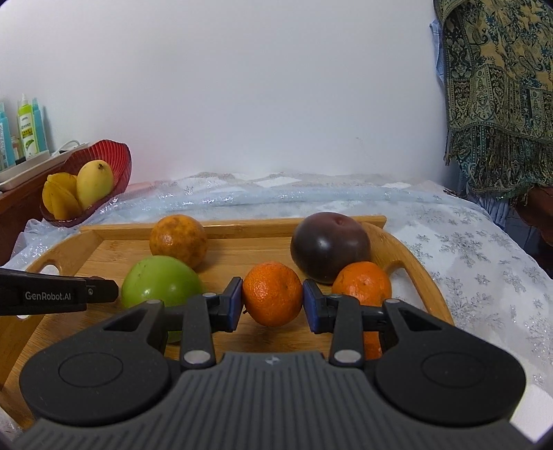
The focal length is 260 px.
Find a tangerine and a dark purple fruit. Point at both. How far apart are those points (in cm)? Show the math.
Tangerine: pixel (271, 288), depth ≈ 12.6 cm
Dark purple fruit: pixel (327, 241), depth ≈ 18.7 cm
Difference across the image ≈ 4.4 cm
Depth difference = 18.7 − 12.6 = 6.1 cm
Distance = √(difference across the image² + depth difference²) = √(4.4² + 6.1²) = 7.5 cm
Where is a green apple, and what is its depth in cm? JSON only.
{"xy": [160, 277], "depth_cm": 14.1}
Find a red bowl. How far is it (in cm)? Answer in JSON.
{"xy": [116, 153], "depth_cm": 43.4}
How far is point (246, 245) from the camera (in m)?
0.257
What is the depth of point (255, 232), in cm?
26.7
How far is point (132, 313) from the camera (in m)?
0.078
